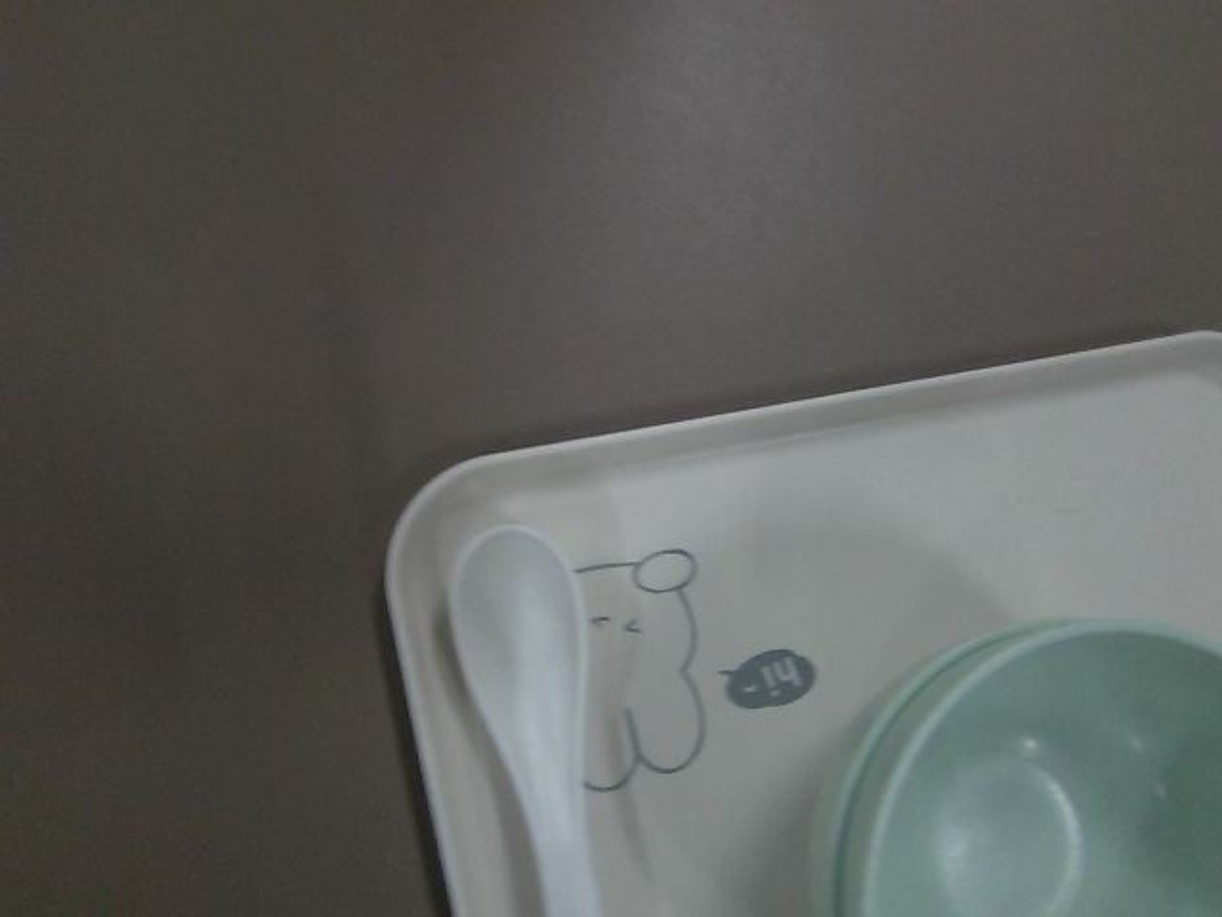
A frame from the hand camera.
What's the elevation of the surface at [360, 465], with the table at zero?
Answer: roughly 0.000 metres
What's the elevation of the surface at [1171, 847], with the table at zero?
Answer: roughly 0.040 metres
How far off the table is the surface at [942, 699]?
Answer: roughly 0.050 metres
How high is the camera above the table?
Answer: roughly 0.255 metres
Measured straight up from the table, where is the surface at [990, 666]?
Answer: roughly 0.051 metres
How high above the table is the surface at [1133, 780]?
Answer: roughly 0.038 metres
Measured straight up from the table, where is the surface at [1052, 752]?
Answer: roughly 0.031 metres
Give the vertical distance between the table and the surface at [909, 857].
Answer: roughly 0.026 metres
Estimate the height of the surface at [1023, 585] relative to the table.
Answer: roughly 0.000 metres
